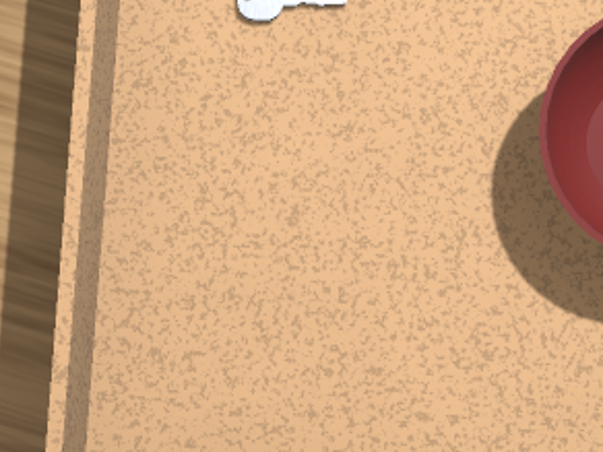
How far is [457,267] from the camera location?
24.12 inches

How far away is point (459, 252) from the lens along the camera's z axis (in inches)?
24.15

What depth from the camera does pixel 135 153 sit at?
2.017ft

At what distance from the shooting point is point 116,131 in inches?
24.23

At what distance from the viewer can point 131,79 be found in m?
0.618

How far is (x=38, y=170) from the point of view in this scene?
2.020 feet

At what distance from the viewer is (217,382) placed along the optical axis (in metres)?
0.605
